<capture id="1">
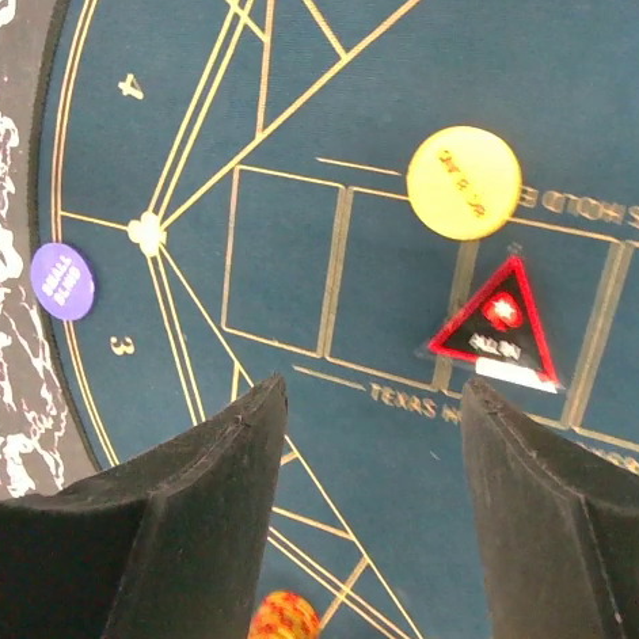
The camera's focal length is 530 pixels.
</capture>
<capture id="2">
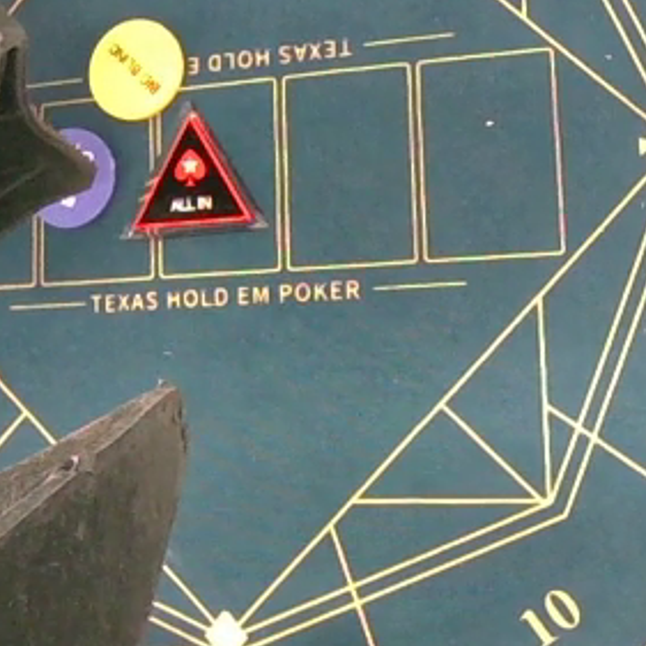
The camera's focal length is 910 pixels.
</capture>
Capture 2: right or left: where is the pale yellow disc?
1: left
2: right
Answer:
1
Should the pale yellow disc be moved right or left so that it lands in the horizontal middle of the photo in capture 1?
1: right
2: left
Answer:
2
